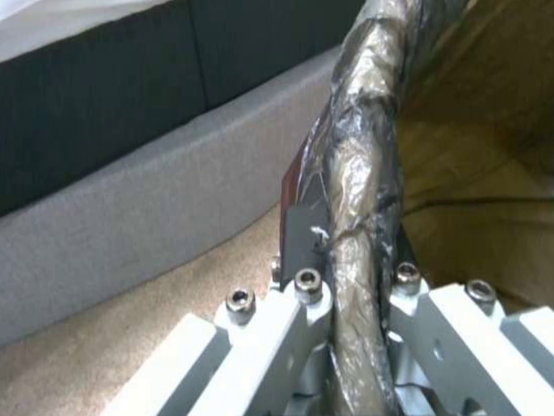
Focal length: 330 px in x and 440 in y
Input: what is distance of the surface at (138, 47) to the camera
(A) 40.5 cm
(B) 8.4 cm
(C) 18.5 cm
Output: (A)
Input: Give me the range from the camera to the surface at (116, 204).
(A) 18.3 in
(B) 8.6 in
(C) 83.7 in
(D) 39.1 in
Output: (A)
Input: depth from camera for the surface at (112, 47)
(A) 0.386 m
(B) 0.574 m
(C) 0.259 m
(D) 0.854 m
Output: (A)
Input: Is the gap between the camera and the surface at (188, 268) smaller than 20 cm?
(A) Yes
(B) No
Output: (B)
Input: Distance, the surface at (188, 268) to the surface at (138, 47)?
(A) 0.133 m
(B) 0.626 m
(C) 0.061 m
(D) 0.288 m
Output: (D)
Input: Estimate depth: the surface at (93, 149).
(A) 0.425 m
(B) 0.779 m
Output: (A)
